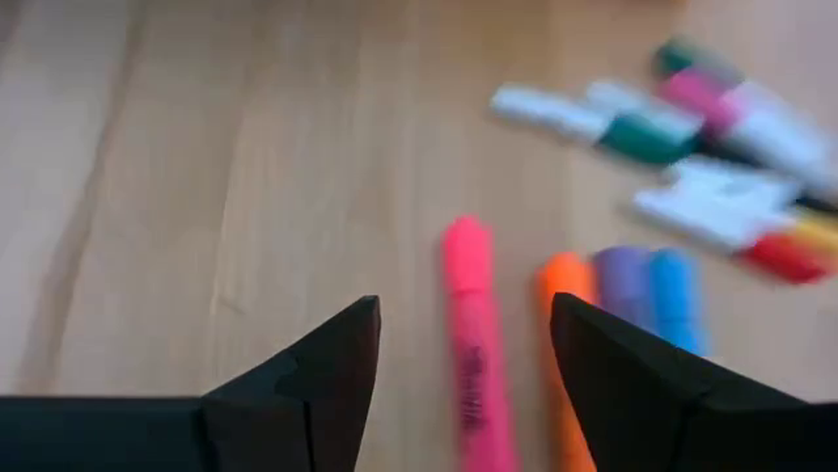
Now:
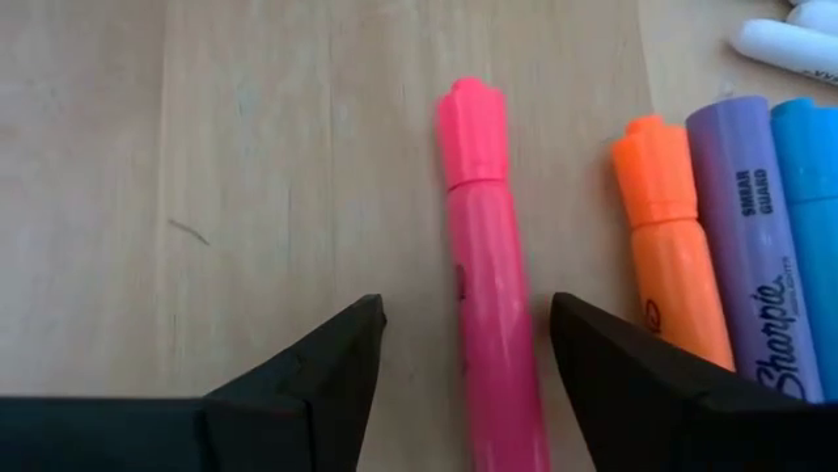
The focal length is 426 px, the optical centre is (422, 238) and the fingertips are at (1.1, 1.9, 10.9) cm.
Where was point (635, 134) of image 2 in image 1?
[558, 263]
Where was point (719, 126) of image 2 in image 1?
[613, 263]
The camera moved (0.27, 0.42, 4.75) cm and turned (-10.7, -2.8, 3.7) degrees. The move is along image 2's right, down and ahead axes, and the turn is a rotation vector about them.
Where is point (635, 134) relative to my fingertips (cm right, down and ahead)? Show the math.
Match in image 1: (558, 263)
Lens distortion: small
Corrected for the turn = (558, 263) rotated by (10.7, 2.8, -3.7) degrees = (581, 173)
Parallax in x = 581 - 635 = -54 px
Pixels from centre = 581 - 422 = 159 px
Depth = (focal length · move right - pixels from centre · move ahead) / parallax = (426 · 0.27 - 159 · 4.75) / (-54) = (115.02 - 755.25) / (-54) = -640.23 / (-54) = 11.9 cm
Right of the camera = (x - centre x) · depth / focal length = (635 - 422) · 11.9 / 426 = 6.0 cm
Down from the camera = (y - centre y) · depth / focal length = (134 - 238) · 11.9 / 426 = -2.9 cm
Offset = (right, down, depth) - fingertips = (6.0, -2.9, 11.9) - (1.1, 1.9, 10.9) = (4.9, -4.8, 1.0) cm
Between the fingers? no
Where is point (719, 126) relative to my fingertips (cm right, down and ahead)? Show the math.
Match in image 1: (613, 263)
Lens distortion: small
Corrected for the turn = (613, 263) rotated by (10.7, 2.8, -3.7) degrees = (639, 169)
Parallax in x = 639 - 719 = -80 px
Pixels from centre = 639 - 422 = 217 px
Depth = (focal length · move right - pixels from centre · move ahead) / parallax = (426 · 0.27 - 217 · 4.75) / (-80) = (115.02 - 1030.75) / (-80) = -915.73 / (-80) = 11.4 cm
Right of the camera ≈ 8.1 cm
Down from the camera ≈ -3.0 cm
Offset = (right, down, depth) - fingertips = (8.1, -3.0, 11.4) - (1.1, 1.9, 10.9) = (7.0, -4.9, 0.5) cm
Between the fingers? no
